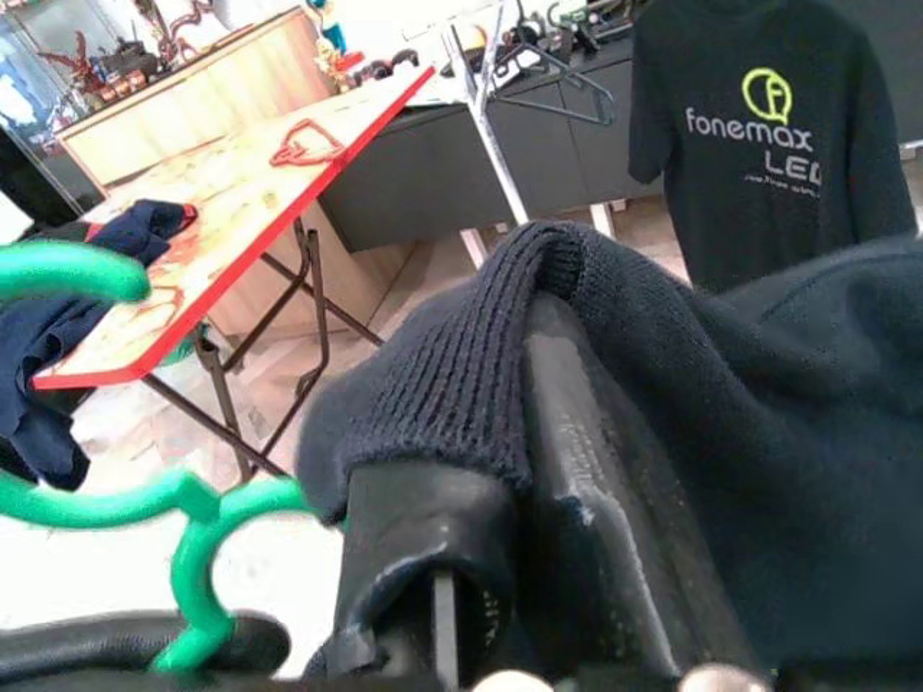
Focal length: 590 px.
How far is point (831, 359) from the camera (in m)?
0.110
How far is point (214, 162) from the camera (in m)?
1.214
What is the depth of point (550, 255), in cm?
8.8
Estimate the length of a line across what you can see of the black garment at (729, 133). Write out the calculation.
Actual span ~ 37.2 cm
Edges: (629, 164), (884, 86)
Span in the image = sqrt((884 - 629)**2 + (164 - 86)**2) = 267 px
